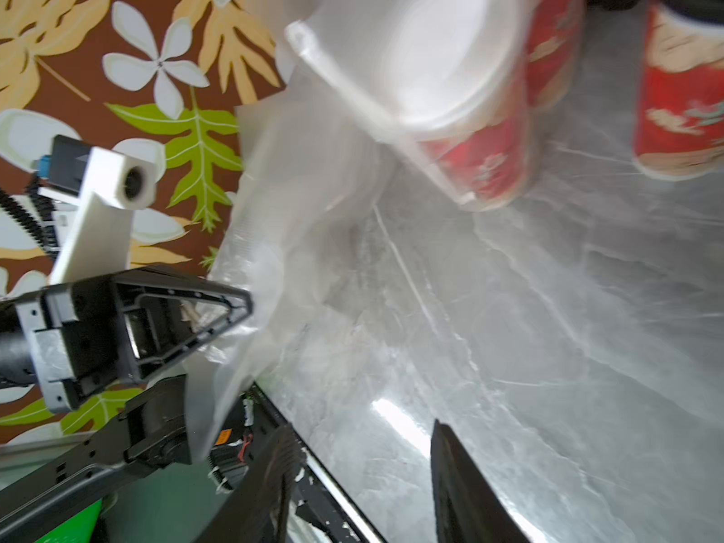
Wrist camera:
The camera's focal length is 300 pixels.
**Question:** What's the depth to pixel (x=128, y=464)?
A. 0.310 metres
B. 0.506 metres
**Answer:** A

**Question:** what depth is pixel (x=669, y=286) at
A. 0.124 metres
B. 0.239 metres
**Answer:** B

**Question:** I'm trying to tell which is farther from the camera, pixel (x=479, y=205) or pixel (x=118, y=523).
A. pixel (x=118, y=523)
B. pixel (x=479, y=205)
**Answer:** A

**Question:** Give me the direct distance from pixel (x=118, y=523) to pixel (x=384, y=336).
A. 0.189 metres
B. 0.349 metres
C. 1.199 metres
D. 0.647 metres
**Answer:** D

**Question:** Need depth of pixel (x=443, y=30) from the camera.
A. 0.084 metres
B. 0.177 metres
**Answer:** B

**Question:** Under 0.7 metres from the camera, pixel (x=335, y=300)?
A. No
B. Yes
**Answer:** B

**Question:** how far away is pixel (x=384, y=336) from the camera in this shot
A. 0.591 metres
B. 0.362 metres
C. 0.963 metres
**Answer:** B

